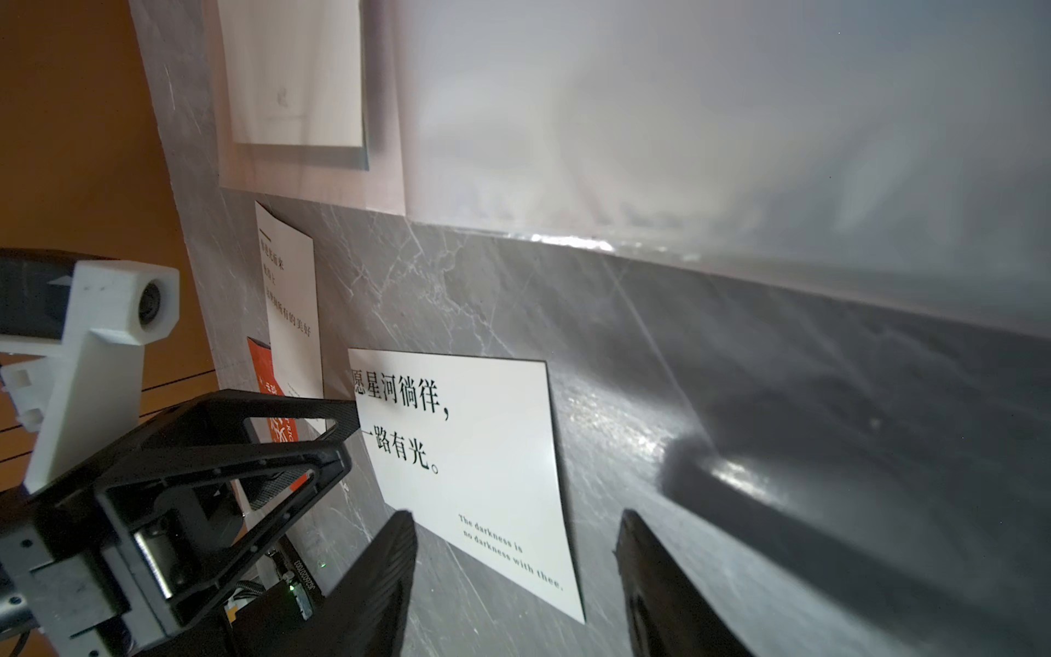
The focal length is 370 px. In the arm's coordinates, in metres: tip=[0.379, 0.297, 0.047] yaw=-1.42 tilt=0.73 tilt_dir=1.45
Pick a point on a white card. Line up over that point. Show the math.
White card: at (465, 466)
Where the gripper would land: (584, 465)
Gap right in the picture ≈ -0.058 m
Gap up in the picture ≈ -0.029 m
Picture right, in the arm's axes = (cos(yaw), sin(yaw)) = (cos(-1.42), sin(-1.42)) = (0.150, -0.989)
Picture up, in the arm's axes = (-sin(yaw), cos(yaw)) = (0.989, 0.150)
Move = gap right × picture right + gap up × picture up = -0.058 × (0.150, -0.989) + (-0.029) × (0.989, 0.150) = (-0.037, 0.053) m
New position = tip + move = (0.379, 0.297) + (-0.037, 0.053) = (0.342, 0.350) m
Distance to move = √((-0.037)² + 0.053²) = 0.065 m
Lined up to begin with (within 0.02 m)? 0.065 ≥ 0.02, so no
